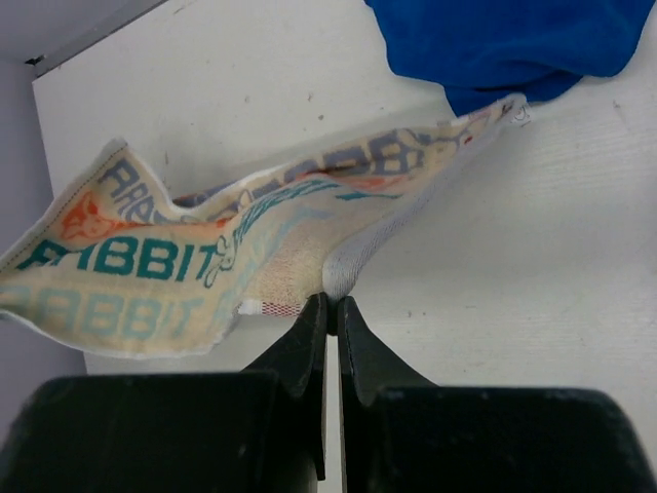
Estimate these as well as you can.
Is the spot at (530, 357) less than 30 cm out from the lens? -> no
What depth would a depth sensor at the camera report for the spot at (17, 149)? Use a full sentence. -> From the lens, the spot at (17, 149) is about 70.4 cm away.
How far is the spot at (528, 223) from where the picture was taken? Use a full sentence. -> The distance between the camera and the spot at (528, 223) comes out to 36.1 cm.
What is the Euclidean distance between the spot at (329, 29) and the spot at (530, 357)? Use a full sentence. -> The distance of the spot at (329, 29) from the spot at (530, 357) is about 39.1 cm.
